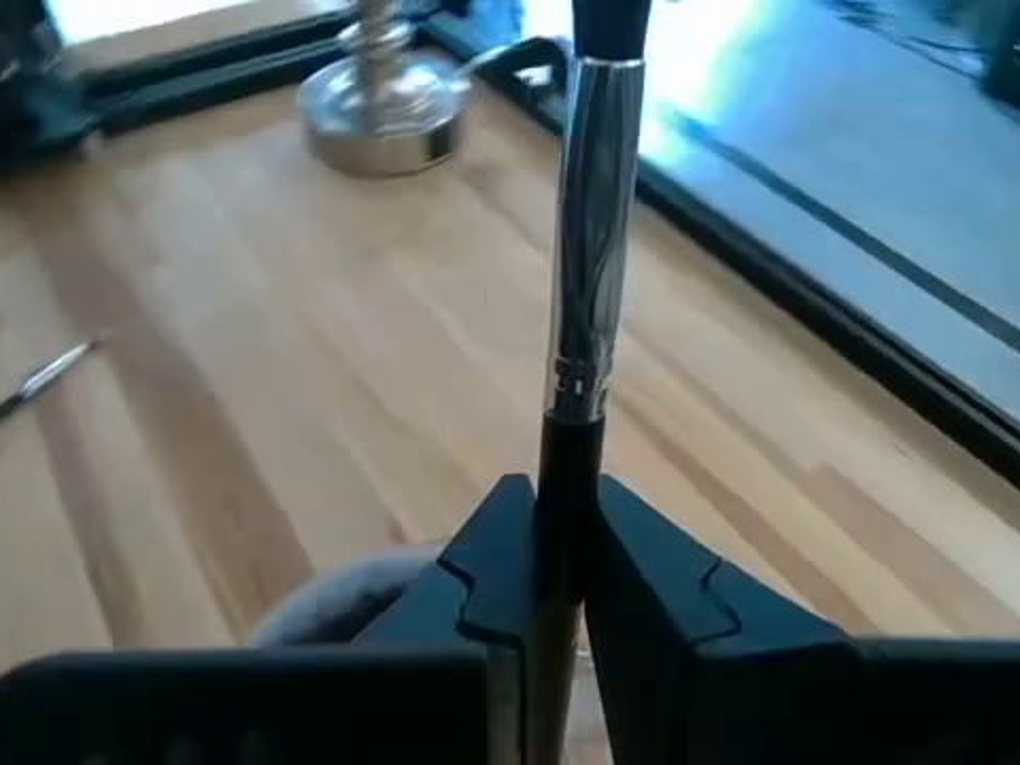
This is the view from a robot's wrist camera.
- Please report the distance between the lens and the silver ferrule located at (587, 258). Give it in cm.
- Approximately 8.1 cm.
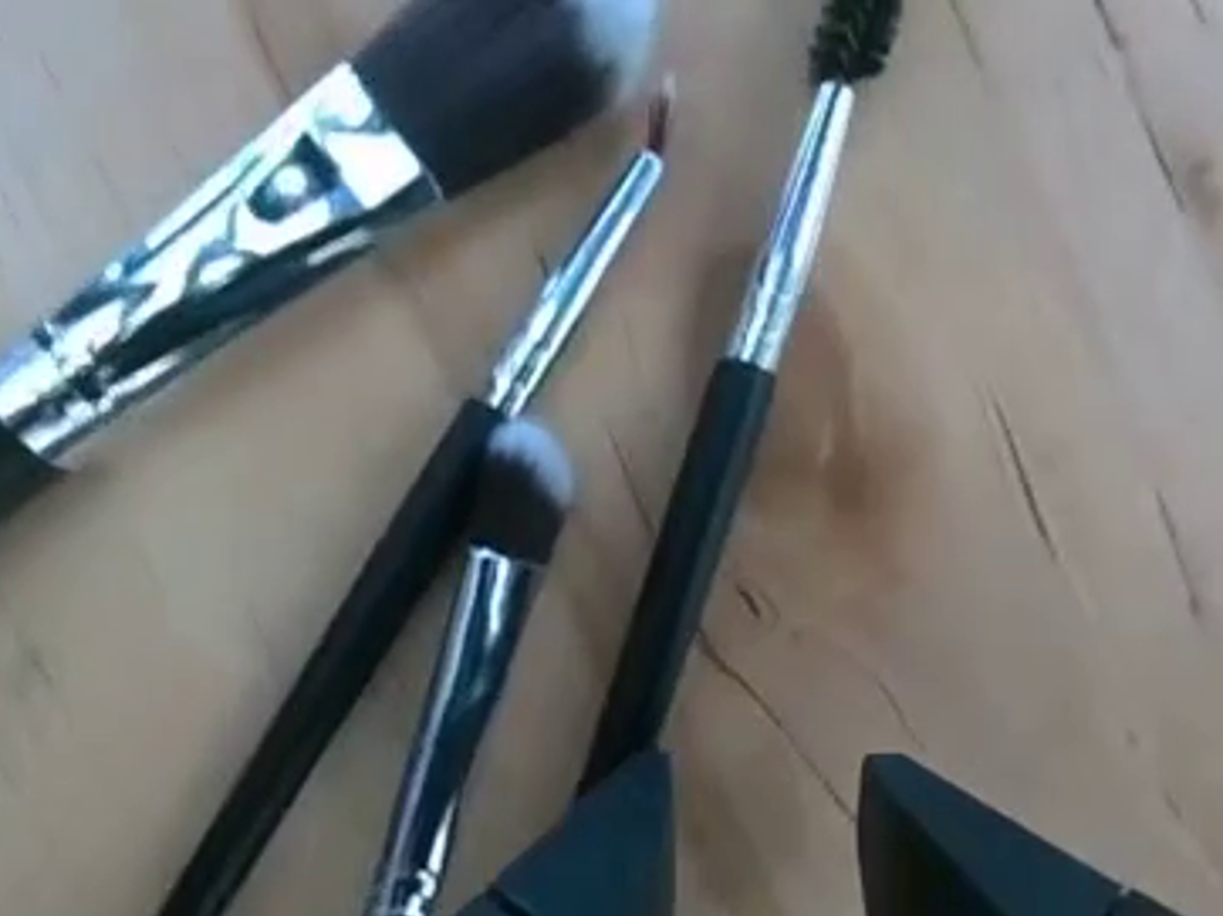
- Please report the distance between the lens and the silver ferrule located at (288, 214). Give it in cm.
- Approximately 10.4 cm.
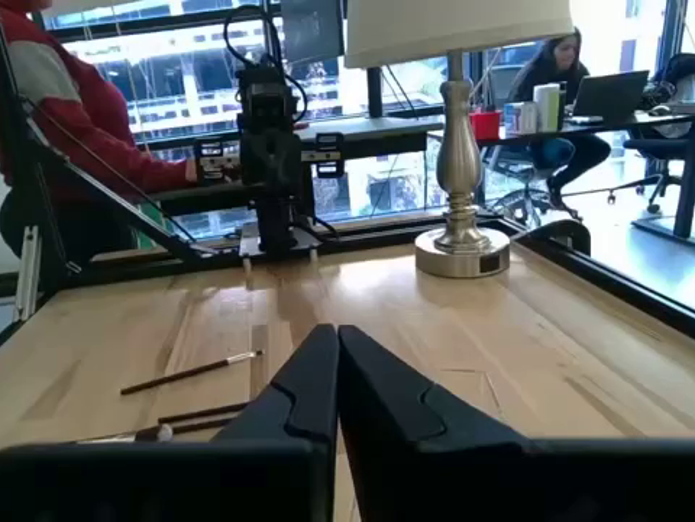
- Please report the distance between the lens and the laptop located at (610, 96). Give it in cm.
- Approximately 259.4 cm.
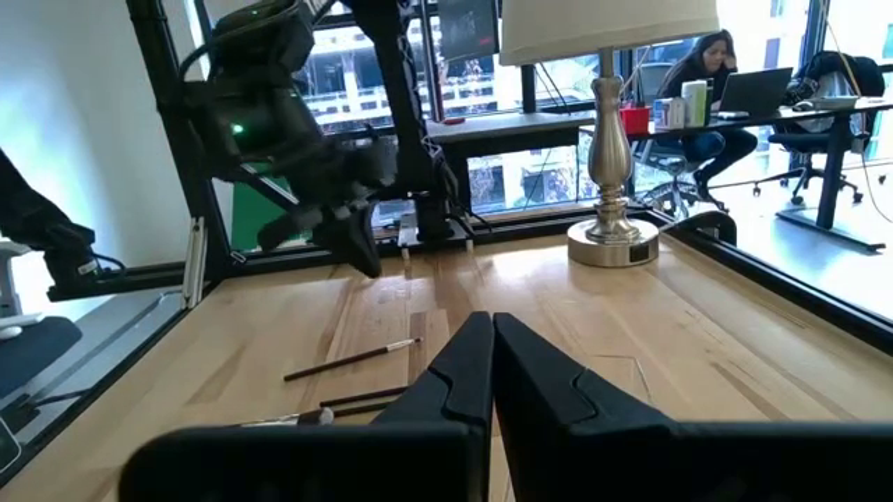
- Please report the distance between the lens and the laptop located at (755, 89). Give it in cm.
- Approximately 259.1 cm.
